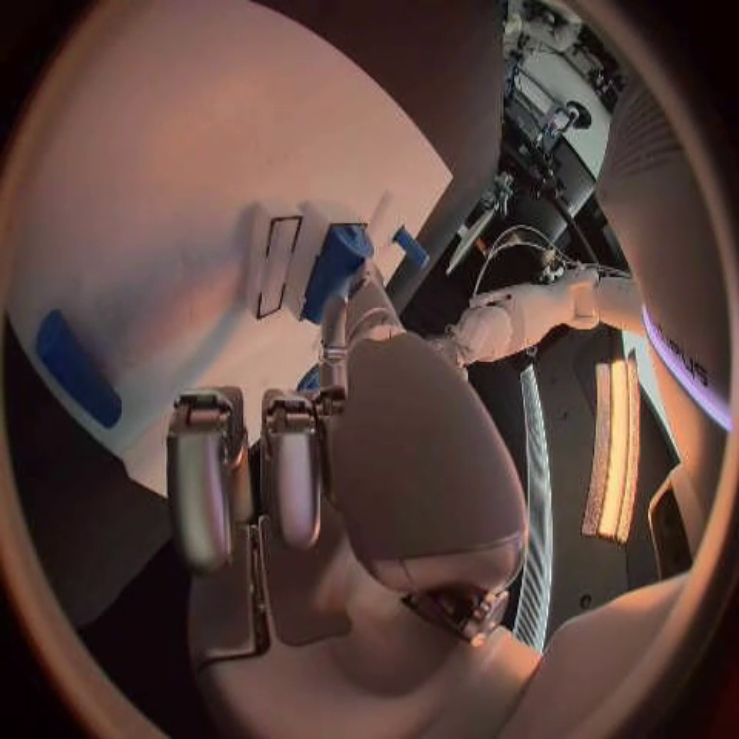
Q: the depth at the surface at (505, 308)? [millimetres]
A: 364 millimetres.
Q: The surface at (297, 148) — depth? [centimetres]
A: 7.3 centimetres.
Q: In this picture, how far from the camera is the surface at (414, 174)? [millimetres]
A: 164 millimetres.
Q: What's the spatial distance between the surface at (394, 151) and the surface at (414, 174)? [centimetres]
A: 5.4 centimetres.
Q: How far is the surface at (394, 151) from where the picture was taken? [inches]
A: 4.8 inches.
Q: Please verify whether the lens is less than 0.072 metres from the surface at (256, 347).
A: Nope.
